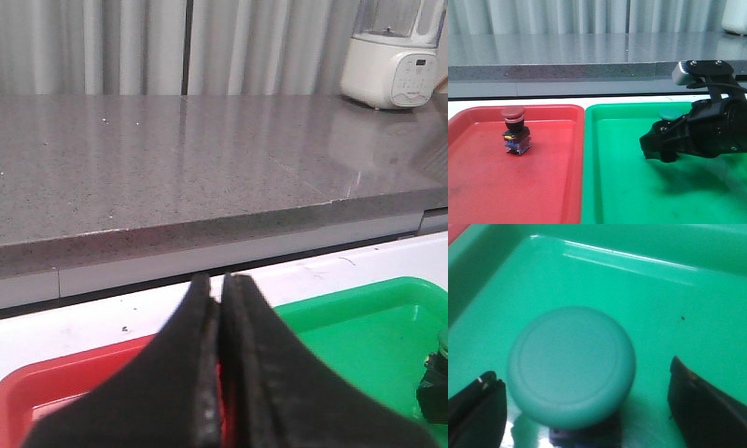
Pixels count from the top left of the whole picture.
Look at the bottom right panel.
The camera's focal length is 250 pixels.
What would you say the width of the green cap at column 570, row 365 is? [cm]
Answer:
3.7cm
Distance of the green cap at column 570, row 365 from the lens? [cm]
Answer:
7.2cm
